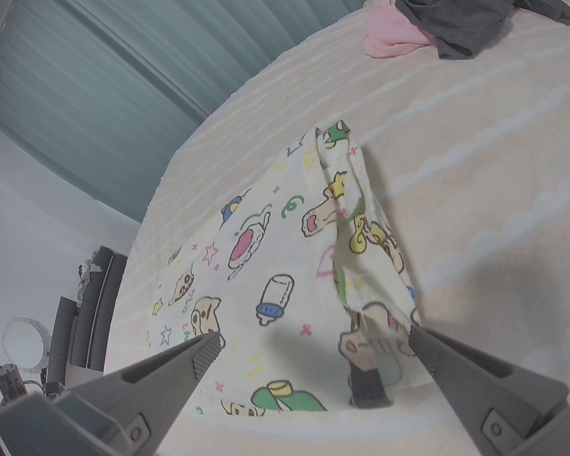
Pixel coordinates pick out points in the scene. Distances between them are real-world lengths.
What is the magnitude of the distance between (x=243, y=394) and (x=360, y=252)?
118 millimetres

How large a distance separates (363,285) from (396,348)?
0.039 meters

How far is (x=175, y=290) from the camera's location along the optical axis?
0.712 ft

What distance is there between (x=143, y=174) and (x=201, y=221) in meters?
1.842

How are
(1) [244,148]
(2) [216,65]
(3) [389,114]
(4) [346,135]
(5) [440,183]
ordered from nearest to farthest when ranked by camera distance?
(5) [440,183], (4) [346,135], (3) [389,114], (1) [244,148], (2) [216,65]

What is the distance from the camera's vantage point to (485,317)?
0.070m

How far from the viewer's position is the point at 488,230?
88 mm

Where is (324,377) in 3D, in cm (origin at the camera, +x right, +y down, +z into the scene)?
(1.8, 7.6, 8.6)

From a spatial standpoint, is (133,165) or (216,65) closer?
(216,65)

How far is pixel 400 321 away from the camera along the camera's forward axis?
0.297 feet

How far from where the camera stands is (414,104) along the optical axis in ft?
0.563

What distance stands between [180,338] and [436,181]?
0.254 metres

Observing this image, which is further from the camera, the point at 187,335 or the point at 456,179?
the point at 187,335

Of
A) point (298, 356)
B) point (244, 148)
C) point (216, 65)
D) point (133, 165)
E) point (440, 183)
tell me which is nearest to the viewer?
point (298, 356)

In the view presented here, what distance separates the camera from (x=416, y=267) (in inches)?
4.38

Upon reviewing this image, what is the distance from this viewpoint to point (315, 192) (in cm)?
14.9

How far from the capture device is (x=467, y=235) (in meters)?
0.097

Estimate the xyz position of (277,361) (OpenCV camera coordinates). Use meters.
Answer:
(-0.006, 0.076, 0.103)

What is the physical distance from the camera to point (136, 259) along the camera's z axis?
637 mm

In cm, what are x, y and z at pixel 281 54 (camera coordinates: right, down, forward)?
(-4.2, -93.0, 88.8)

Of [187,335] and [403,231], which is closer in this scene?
[403,231]

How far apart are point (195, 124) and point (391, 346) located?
5.768 feet

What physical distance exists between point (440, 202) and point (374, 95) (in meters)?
0.187
